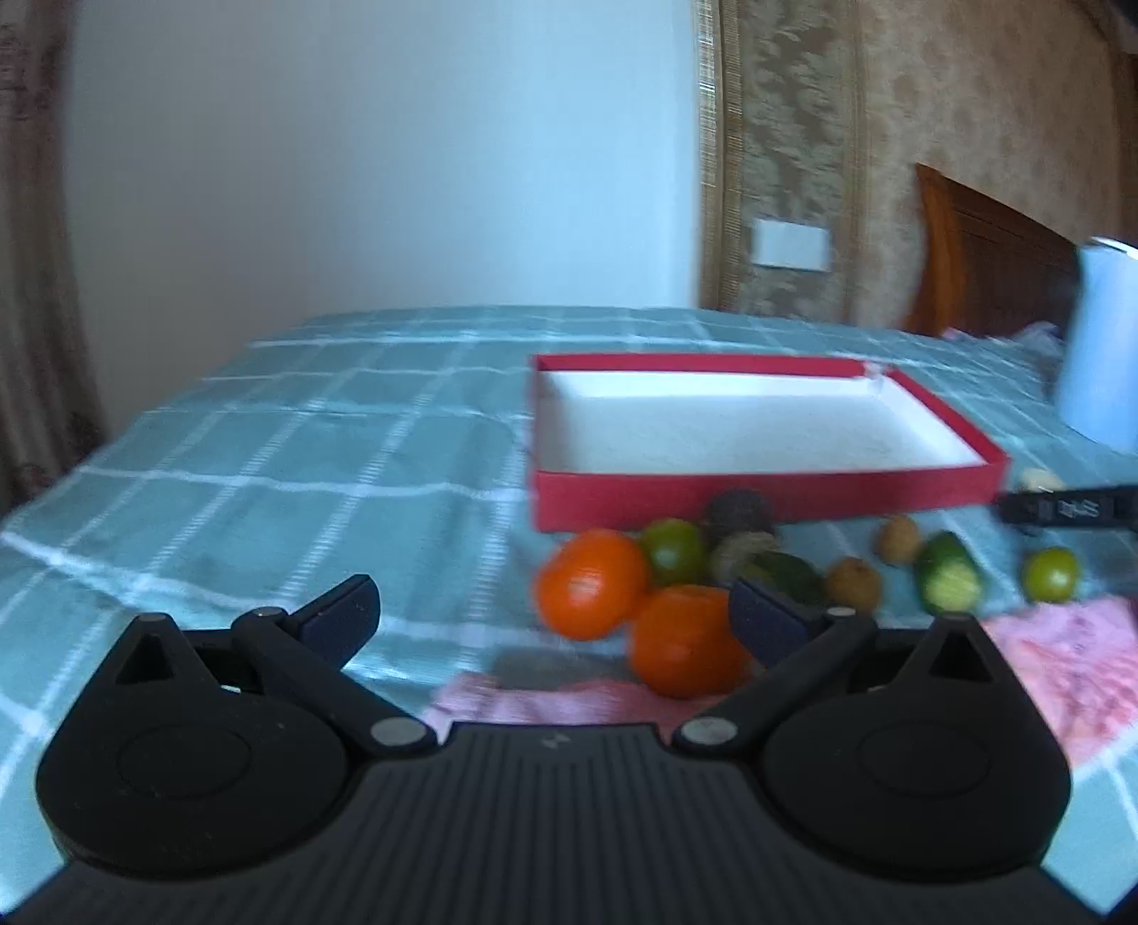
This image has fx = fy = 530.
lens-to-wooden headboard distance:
954 mm
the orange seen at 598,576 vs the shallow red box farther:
the shallow red box
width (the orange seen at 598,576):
43 mm
